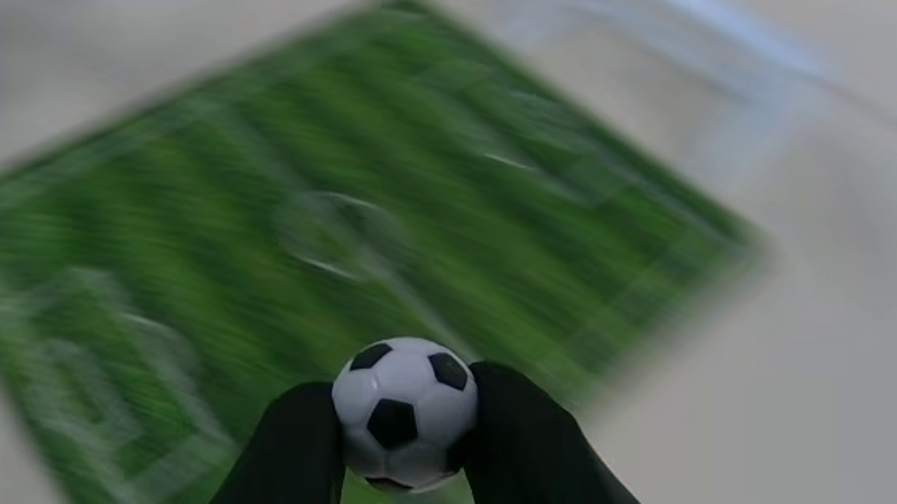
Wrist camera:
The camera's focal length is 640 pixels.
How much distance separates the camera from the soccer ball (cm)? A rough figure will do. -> Approx. 9 cm.
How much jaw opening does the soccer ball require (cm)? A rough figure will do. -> Approx. 2 cm.
